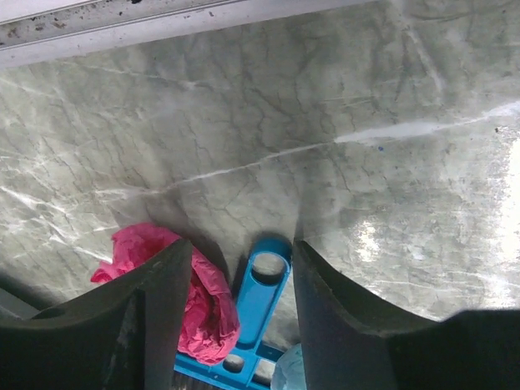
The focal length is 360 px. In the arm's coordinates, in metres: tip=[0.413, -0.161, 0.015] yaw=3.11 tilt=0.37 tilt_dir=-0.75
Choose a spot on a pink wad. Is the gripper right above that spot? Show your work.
Pink wad: pixel (210, 321)
Spot straight below the gripper: (246, 233)
Gap right in the picture ≈ -0.011 m
Gap up in the picture ≈ -0.038 m
Picture right, in the arm's axes = (cos(yaw), sin(yaw)) = (cos(3.11), sin(3.11)) = (-1.000, 0.032)
Picture up, in the arm's axes = (-sin(yaw), cos(yaw)) = (-0.032, -1.000)
Move = gap right × picture right + gap up × picture up = -0.011 × (-1.000, 0.032) + (-0.038) × (-0.032, -1.000) = (0.012, 0.038) m
Target = tip + move = (0.413, -0.161) + (0.012, 0.038) = (0.425, -0.123) m
Distance to move = √(0.012² + 0.038²) = 0.040 m
Lined up (within 0.02 m)? 0.040 ≥ 0.02, so no
